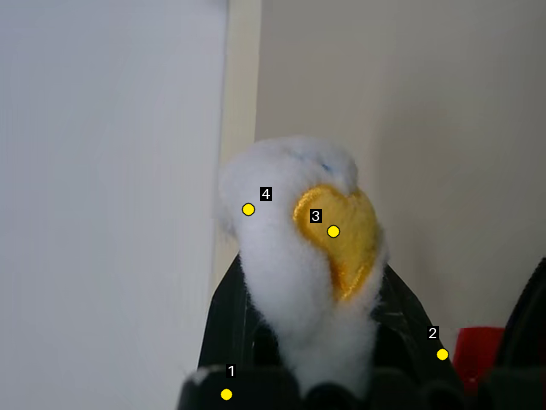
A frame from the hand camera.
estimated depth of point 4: 6.6 centimeters
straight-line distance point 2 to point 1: 3.9 centimeters
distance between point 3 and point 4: 1.7 centimeters
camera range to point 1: 5.2 centimeters
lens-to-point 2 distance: 6.2 centimeters
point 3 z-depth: 6.2 centimeters
